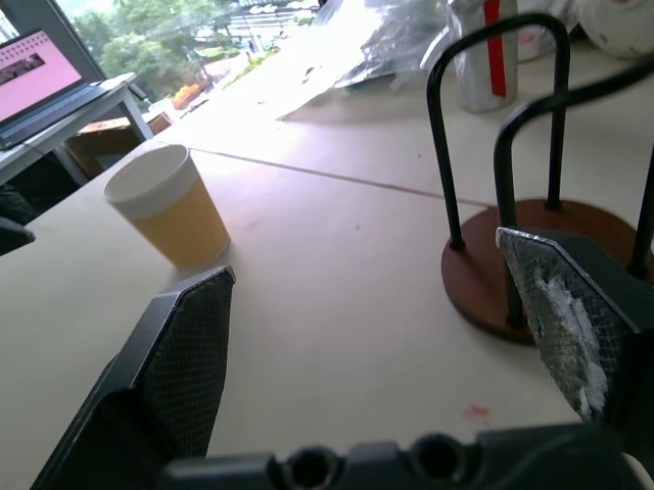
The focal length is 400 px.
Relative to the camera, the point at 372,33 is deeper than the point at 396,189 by seven inches.
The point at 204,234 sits thirteen inches from the camera.
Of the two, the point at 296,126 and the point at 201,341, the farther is the point at 296,126.
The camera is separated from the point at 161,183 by eleven inches.
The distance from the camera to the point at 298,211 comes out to thirteen inches.
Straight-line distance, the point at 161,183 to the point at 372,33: thirteen inches.
